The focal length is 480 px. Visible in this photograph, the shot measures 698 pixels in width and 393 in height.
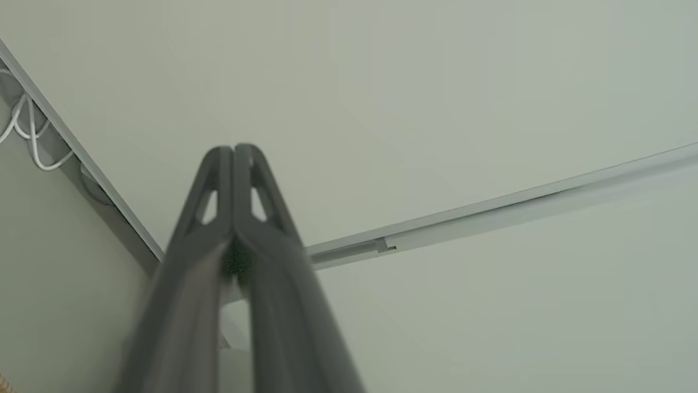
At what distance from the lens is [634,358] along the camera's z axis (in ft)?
4.254

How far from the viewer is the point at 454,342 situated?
3.954ft

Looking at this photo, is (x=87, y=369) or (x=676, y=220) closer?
(x=87, y=369)

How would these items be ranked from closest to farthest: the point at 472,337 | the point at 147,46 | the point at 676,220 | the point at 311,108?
1. the point at 147,46
2. the point at 311,108
3. the point at 676,220
4. the point at 472,337

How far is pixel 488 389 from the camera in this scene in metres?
1.352

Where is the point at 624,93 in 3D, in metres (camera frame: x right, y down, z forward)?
(0.416, -0.161, 0.806)

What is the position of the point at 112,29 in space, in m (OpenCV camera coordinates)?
(-0.336, -0.237, 0.617)

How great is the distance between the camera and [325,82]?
727 mm

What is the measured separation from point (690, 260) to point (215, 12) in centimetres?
101.5

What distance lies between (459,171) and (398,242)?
0.198 m

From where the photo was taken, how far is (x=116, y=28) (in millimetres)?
617

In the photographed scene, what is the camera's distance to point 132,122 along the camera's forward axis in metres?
0.727

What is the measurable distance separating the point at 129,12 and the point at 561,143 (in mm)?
714

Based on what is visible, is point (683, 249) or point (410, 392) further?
point (410, 392)

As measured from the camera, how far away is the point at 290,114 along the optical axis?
75.5 centimetres

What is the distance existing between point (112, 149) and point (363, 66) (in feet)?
1.444

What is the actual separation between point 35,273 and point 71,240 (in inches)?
4.17

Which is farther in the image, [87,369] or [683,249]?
[683,249]

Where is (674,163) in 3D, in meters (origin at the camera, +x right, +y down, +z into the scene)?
(0.535, -0.061, 0.905)

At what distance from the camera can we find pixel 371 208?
0.912 m

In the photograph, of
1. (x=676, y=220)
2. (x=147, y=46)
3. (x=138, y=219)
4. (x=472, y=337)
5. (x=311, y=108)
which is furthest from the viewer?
(x=472, y=337)

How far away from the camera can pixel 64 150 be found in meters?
0.806

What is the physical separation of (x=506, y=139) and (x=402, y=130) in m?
0.171
